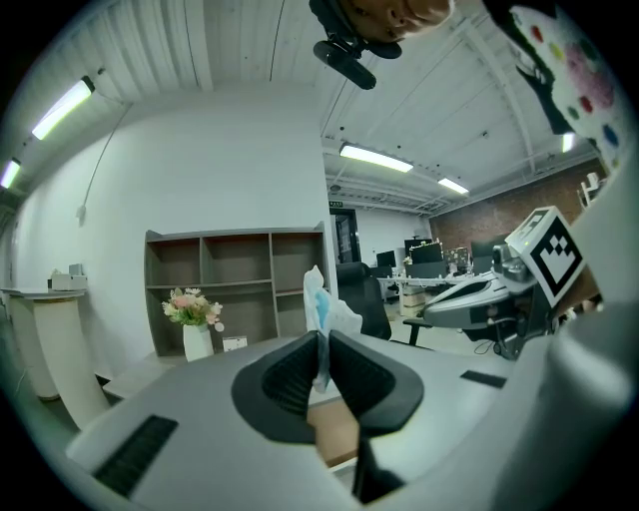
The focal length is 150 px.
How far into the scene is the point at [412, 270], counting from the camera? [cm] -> 229 centimetres
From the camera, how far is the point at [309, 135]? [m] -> 0.90 metres
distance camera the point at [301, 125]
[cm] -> 89 centimetres
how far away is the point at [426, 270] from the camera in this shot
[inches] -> 79 inches
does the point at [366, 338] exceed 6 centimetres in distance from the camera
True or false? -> true
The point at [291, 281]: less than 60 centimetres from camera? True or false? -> false
